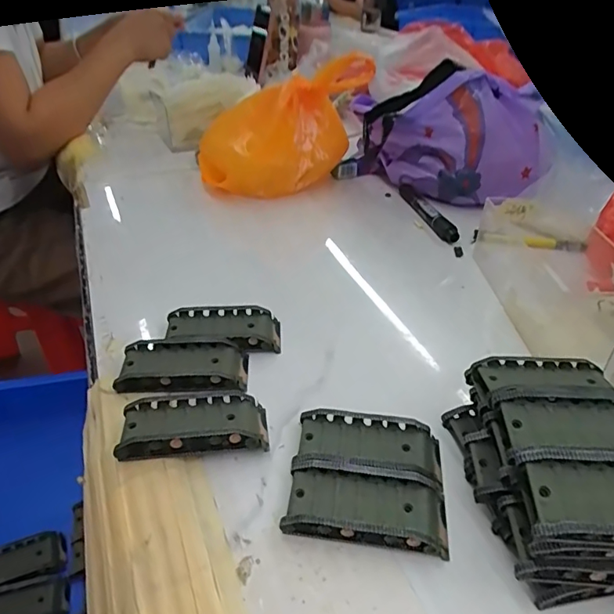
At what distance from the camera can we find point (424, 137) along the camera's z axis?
25.35 inches

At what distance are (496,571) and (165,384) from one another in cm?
25.1

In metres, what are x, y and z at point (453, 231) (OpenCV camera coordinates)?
(0.173, -0.089, 0.588)

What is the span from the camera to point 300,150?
2.037 ft

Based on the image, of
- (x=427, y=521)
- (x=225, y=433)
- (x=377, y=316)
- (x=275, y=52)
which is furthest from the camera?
(x=275, y=52)

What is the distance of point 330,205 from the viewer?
0.69m

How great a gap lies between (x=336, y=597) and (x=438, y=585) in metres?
0.06

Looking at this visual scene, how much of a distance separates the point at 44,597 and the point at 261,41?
3.607ft

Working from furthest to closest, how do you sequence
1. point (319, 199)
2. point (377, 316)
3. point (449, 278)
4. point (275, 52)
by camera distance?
point (275, 52)
point (319, 199)
point (449, 278)
point (377, 316)

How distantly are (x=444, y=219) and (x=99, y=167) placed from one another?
0.47 m

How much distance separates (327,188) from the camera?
0.71 m

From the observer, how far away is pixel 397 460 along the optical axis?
0.33 metres

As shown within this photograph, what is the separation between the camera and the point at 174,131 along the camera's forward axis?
2.493 ft

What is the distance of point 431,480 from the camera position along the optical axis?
1.041ft

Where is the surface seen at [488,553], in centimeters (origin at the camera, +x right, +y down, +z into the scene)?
(10.7, 14.6, 29.5)

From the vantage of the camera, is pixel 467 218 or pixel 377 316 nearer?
pixel 377 316

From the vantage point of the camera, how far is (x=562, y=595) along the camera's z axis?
26.5cm

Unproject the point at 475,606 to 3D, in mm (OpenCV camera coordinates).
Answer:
(92, 163, 270)

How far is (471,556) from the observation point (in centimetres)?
29.2

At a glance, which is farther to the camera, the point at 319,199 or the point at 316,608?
the point at 319,199

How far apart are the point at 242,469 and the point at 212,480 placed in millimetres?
20

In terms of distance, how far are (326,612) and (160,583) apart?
0.09 m

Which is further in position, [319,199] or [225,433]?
[319,199]
